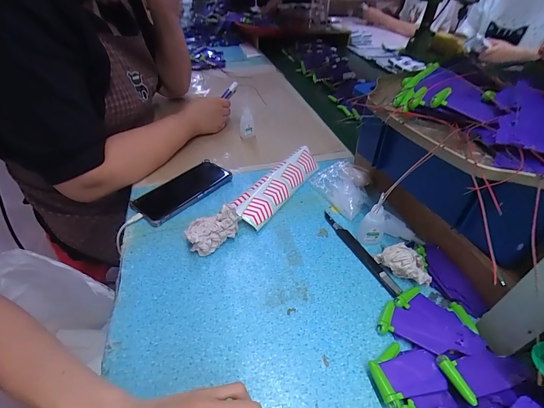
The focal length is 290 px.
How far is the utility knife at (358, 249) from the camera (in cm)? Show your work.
Edge pixels: (324, 212), (398, 295)
Real span across the view: about 16.2 cm
Apparent span = sqrt((398 - 324)^2 + (295 - 212)^2) = 111 px
Distance = focal length * real span / apparent span = 290 * 16.2 / 111 = 42.3 cm
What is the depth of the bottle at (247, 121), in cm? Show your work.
Edge pixels: (246, 108), (247, 138)
Real span across the view: about 6.8 cm
Apparent span = sqrt((247 - 246)^2 + (138 - 108)^2) = 30 px
Distance = focal length * real span / apparent span = 290 * 6.8 / 30 = 65.7 cm
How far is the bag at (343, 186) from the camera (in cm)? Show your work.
Edge pixels: (317, 172), (359, 212)
Real span across the view: about 10.1 cm
Apparent span = sqrt((359 - 317)^2 + (212 - 172)^2) = 58 px
Distance = focal length * real span / apparent span = 290 * 10.1 / 58 = 50.5 cm
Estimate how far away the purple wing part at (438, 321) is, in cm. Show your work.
Edge pixels: (385, 304), (486, 344)
Real span across the view: about 12.4 cm
Apparent span = sqrt((486 - 385)^2 + (344 - 304)^2) = 109 px
Distance = focal length * real span / apparent span = 290 * 12.4 / 109 = 33.0 cm
